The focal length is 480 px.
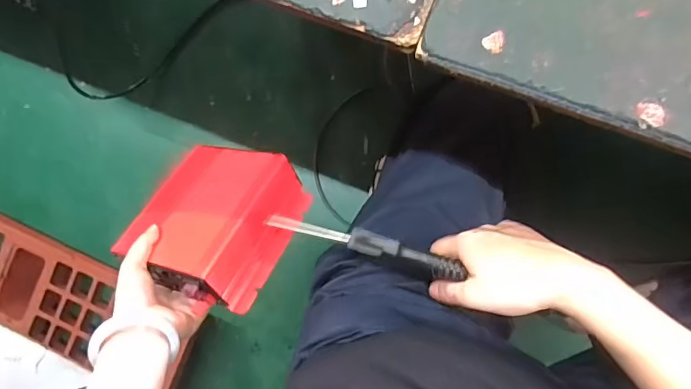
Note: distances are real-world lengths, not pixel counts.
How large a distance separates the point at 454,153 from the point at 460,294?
0.22 metres

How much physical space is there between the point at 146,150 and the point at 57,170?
222 mm

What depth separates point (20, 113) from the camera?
3.694 feet

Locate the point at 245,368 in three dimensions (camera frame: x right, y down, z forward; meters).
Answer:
(-0.220, 0.381, 1.064)

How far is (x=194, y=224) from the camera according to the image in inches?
20.52

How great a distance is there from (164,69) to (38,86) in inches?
11.42

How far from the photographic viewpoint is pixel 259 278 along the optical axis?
529 millimetres

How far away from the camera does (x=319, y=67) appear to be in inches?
41.71

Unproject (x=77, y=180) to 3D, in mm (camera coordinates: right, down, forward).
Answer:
(-615, -32, 1110)

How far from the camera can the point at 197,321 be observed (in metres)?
0.50

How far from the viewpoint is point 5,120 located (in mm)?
1135

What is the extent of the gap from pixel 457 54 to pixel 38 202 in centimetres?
113.4

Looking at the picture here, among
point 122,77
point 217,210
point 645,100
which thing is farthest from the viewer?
point 122,77

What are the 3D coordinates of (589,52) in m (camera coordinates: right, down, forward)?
(0.155, -0.090, 0.308)

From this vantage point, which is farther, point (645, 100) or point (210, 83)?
point (210, 83)

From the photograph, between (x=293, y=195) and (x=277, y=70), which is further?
(x=277, y=70)

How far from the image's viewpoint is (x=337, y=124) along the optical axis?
1.07m

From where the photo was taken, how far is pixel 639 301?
0.34 metres

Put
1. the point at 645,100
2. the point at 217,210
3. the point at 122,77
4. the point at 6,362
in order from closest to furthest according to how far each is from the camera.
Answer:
the point at 645,100 → the point at 217,210 → the point at 6,362 → the point at 122,77

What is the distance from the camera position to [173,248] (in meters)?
0.50

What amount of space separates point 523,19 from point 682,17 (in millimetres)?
94

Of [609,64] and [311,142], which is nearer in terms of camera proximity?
[609,64]

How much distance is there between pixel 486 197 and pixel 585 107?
0.790 feet
